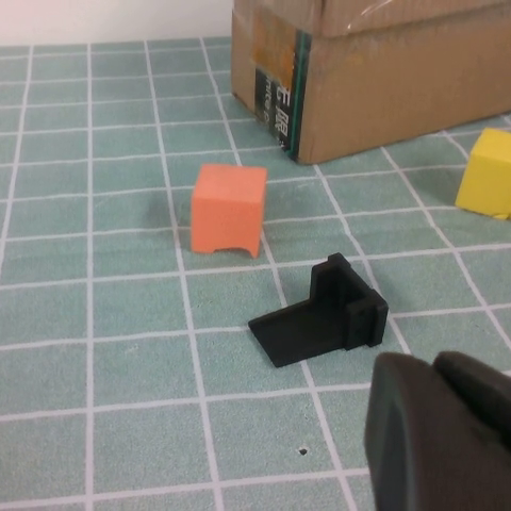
camera to the yellow cube near (490,174) distance pls
Approximately 35.5 centimetres
For the cardboard box near (371,75) and the orange cube near (229,208), whose distance to the camera is larger?
The cardboard box
How far from the orange cube near (229,208) is the small black L-shaped bracket near (323,311)?
Approximately 7.0 centimetres
